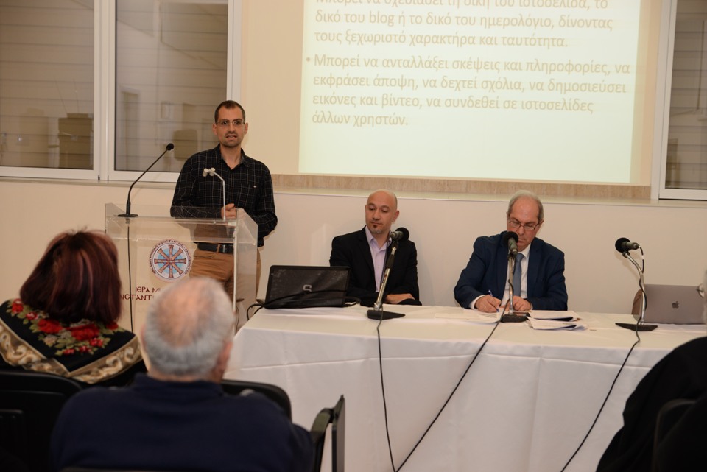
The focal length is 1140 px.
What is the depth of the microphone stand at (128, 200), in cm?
530.0
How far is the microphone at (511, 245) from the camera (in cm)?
523.0
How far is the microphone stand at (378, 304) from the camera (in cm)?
515.0
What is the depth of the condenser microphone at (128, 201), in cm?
530.0
